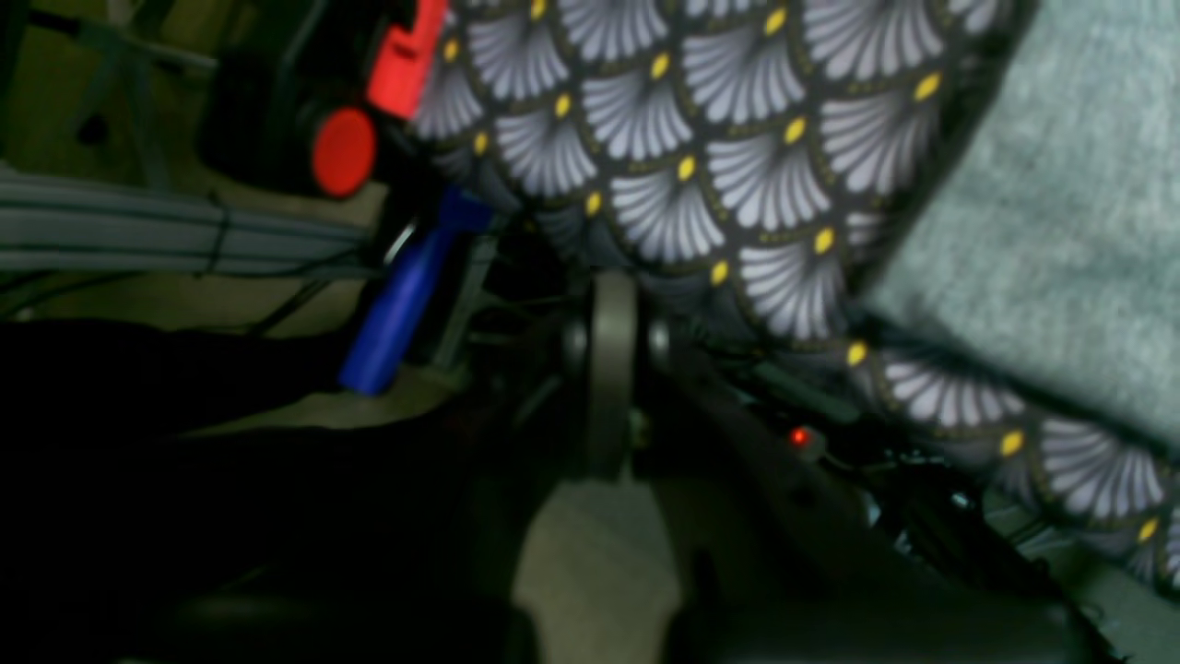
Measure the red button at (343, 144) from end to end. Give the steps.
Physical size ≈ 2.3 cm
Edges: (343, 107), (343, 197)
Size in pixels = 197 - 107 = 90 px
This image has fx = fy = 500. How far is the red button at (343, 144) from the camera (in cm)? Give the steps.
Distance from the camera = focal length × physical size / size in pixels = 500 × 2.3 / 90 = 12.8 cm
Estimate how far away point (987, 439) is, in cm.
11.9
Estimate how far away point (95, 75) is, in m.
1.13
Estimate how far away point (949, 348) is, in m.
0.12
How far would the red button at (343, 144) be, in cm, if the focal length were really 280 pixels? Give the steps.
Distance from the camera = focal length × physical size / size in pixels = 280 × 2.3 / 90 = 7.2 cm
